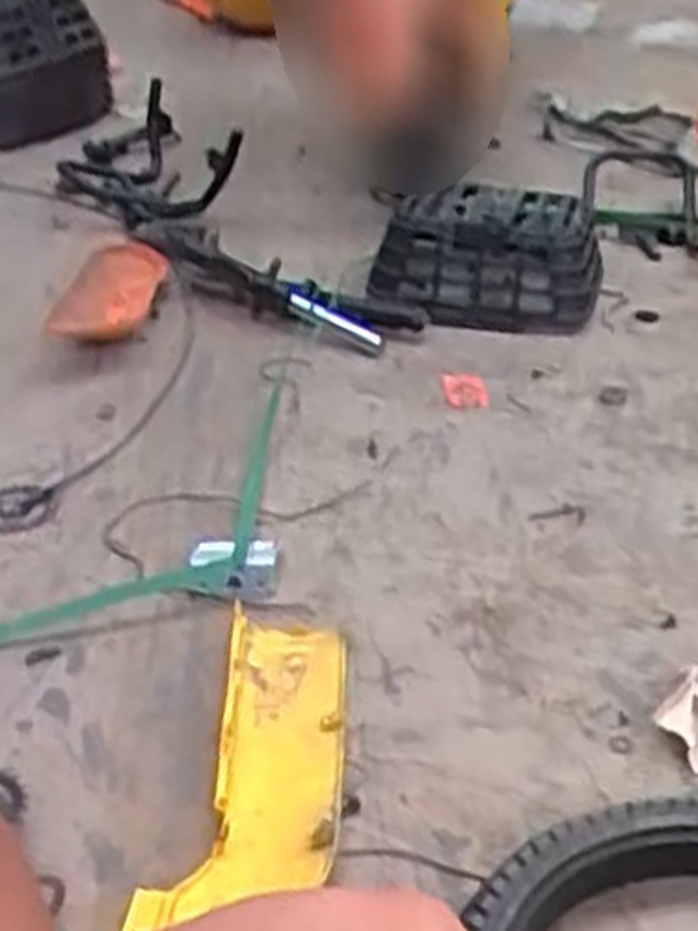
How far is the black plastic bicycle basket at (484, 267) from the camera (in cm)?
162.4
